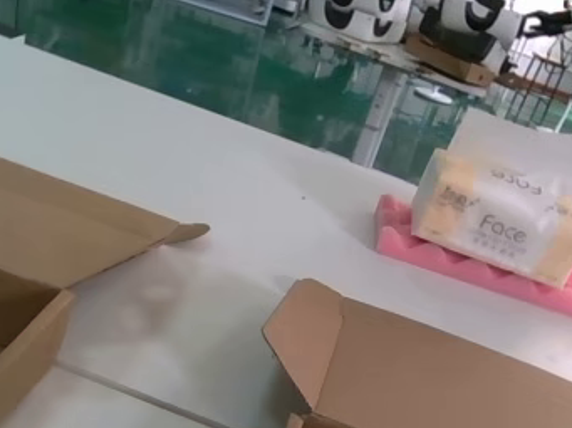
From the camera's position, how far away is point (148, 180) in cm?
65.6

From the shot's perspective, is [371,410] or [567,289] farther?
[567,289]

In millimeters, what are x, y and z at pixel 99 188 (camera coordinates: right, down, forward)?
(-168, -22, 607)

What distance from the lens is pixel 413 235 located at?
2.095 ft

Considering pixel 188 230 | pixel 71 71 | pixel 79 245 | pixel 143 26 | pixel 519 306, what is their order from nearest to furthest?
1. pixel 79 245
2. pixel 188 230
3. pixel 519 306
4. pixel 71 71
5. pixel 143 26

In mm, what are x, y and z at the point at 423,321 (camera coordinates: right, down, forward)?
(115, 90, 541)

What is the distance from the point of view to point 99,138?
2.356ft

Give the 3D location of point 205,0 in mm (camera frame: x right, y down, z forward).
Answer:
(-697, -1845, 5963)

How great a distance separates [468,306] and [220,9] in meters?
5.739

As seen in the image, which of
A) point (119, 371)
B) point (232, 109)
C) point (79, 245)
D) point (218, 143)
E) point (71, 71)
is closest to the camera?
point (119, 371)

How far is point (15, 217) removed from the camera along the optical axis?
48.1cm

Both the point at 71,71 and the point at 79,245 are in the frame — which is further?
the point at 71,71

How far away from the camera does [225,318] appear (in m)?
0.468

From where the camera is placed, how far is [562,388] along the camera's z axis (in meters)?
0.482

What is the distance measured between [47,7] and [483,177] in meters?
4.624

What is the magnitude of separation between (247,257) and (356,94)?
4.609 m

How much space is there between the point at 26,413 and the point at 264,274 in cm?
24.2

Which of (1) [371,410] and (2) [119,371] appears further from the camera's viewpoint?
(2) [119,371]

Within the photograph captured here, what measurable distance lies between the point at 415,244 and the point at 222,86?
12.312ft

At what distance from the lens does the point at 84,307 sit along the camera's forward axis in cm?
43.4

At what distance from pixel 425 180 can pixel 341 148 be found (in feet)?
10.373

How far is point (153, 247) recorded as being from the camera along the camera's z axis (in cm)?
50.9

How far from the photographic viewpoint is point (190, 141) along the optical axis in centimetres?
78.4
